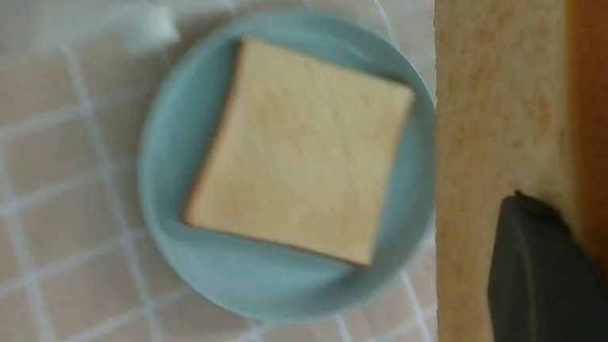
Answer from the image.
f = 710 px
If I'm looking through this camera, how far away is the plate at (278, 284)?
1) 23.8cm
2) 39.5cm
2)
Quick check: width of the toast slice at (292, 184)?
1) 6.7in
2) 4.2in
2)
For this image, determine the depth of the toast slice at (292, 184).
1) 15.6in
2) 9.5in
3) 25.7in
1)
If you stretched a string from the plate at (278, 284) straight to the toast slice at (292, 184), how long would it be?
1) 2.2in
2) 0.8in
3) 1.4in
1)
